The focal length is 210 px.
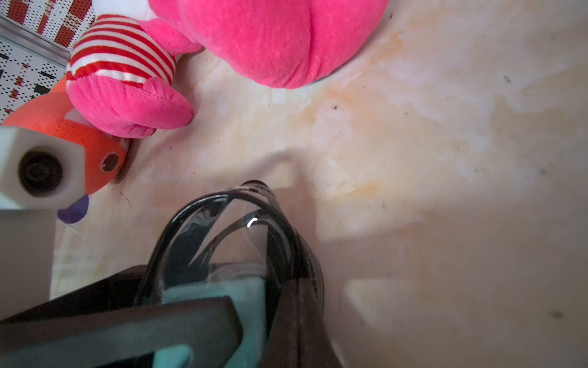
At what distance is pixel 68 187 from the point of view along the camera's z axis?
0.107m

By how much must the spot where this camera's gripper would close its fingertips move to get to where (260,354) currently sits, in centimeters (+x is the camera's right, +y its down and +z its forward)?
(-1.5, 1.2, -1.6)

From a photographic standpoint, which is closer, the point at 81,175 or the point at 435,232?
the point at 435,232

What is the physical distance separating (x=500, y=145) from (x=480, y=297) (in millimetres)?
54

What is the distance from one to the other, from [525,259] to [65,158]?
203 millimetres

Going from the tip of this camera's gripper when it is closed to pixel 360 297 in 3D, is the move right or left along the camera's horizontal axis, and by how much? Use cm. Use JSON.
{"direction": "right", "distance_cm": 2.9}

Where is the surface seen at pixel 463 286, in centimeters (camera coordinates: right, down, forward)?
(6.3, 3.7, 7.7)

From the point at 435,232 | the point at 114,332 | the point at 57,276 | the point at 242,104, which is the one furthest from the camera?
the point at 57,276

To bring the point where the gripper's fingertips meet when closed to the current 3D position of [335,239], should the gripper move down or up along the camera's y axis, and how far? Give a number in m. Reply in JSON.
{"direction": "up", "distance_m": 0.023}

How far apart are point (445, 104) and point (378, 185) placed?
0.144 feet

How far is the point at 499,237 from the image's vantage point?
0.075 meters

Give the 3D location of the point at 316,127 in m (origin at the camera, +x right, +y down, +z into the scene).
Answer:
(0.013, -0.031, 0.126)

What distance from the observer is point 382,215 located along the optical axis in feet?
0.318

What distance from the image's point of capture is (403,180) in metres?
0.095

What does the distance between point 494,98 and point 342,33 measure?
68mm

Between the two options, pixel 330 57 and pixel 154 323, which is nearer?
pixel 154 323

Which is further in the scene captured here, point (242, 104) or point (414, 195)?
point (242, 104)

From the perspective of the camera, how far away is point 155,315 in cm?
6.7

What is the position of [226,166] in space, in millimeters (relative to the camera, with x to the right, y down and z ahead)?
(-56, -11, 164)

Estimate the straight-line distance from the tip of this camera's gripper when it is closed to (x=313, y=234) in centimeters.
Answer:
3.1

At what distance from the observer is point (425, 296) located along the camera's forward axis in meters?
0.083

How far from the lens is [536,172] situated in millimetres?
73

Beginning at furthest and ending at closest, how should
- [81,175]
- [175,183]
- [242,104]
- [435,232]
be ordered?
[175,183]
[242,104]
[81,175]
[435,232]

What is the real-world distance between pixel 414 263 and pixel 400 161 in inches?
1.67

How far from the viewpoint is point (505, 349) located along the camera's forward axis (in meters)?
0.069

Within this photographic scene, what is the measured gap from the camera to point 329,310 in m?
0.101

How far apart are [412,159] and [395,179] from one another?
0.037ft
